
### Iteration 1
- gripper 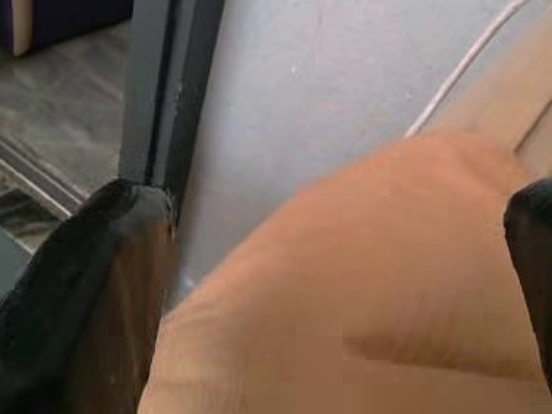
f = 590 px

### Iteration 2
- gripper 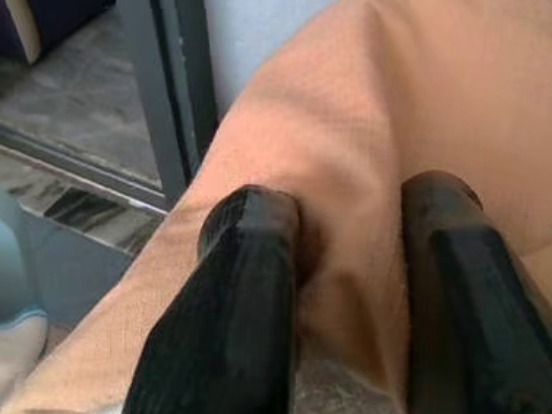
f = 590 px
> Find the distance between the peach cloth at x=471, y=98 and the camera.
Approximately 11.8 centimeters.
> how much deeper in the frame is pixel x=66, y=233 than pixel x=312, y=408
Approximately 103.6 centimeters.
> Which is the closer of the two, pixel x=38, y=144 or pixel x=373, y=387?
Pixel x=373, y=387.
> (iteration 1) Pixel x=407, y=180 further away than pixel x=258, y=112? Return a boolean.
False
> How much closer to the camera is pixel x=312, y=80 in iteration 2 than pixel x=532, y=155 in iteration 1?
8.8 centimeters.
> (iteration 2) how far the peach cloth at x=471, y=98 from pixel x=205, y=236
Approximately 6.6 centimeters.
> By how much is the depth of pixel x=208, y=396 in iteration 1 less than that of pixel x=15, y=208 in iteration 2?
32.4 centimeters.
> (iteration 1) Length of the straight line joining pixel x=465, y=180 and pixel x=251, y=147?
Approximately 58.6 centimeters.
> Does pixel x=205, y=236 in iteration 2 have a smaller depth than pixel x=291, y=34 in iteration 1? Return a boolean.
True
